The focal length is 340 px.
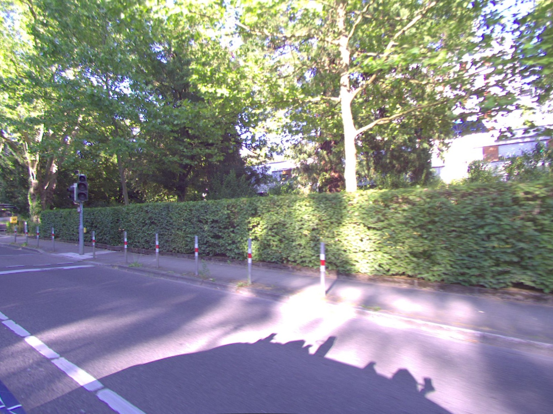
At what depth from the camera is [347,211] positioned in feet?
25.3

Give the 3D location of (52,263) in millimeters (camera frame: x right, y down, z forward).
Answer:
(-7838, 1928, 11699)

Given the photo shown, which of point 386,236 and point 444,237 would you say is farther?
point 386,236

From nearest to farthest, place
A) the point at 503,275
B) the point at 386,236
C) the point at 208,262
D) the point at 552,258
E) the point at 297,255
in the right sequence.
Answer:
the point at 552,258
the point at 503,275
the point at 386,236
the point at 297,255
the point at 208,262

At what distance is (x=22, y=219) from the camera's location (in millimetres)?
27148

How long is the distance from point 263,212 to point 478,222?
16.0 feet

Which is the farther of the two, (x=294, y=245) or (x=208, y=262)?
(x=208, y=262)

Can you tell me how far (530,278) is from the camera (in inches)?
225

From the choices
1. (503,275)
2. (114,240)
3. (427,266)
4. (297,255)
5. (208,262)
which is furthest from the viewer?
(114,240)

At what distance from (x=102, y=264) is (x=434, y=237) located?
1007cm

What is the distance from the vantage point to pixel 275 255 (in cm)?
900

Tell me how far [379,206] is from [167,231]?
7656 mm

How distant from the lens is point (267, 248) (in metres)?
9.42

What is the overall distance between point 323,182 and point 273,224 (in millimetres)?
15383

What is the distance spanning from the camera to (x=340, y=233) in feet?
25.3

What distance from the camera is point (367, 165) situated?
67.6 ft

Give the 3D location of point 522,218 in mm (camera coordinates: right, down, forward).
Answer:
(3983, 177, 5798)

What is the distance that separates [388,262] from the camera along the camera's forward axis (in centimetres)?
705

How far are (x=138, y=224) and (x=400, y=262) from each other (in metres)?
9.88

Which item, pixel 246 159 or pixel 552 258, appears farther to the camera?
pixel 246 159

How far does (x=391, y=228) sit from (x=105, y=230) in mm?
12336

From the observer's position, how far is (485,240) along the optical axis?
600 centimetres

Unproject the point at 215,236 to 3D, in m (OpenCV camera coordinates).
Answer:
(-1.96, 0.93, 10.91)
